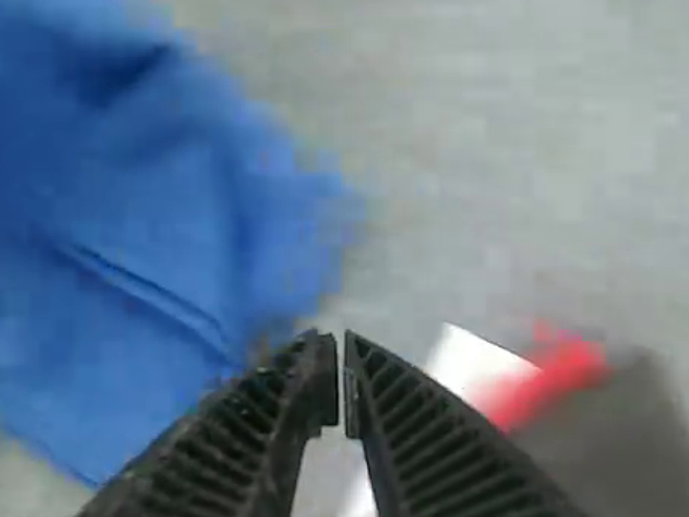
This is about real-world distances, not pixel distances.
measured distance pixel (x=491, y=277) to pixel (x=594, y=417): 7 centimeters
depth of pixel (x=594, y=417): 27 centimeters
range to pixel (x=530, y=314): 29 centimeters
pixel (x=128, y=206) depth estimate: 25 centimeters
pixel (x=555, y=248) observed depth: 29 centimeters
viewer distance to pixel (x=569, y=331): 29 centimeters
depth to pixel (x=491, y=277): 28 centimeters
pixel (x=220, y=167) camera distance: 26 centimeters
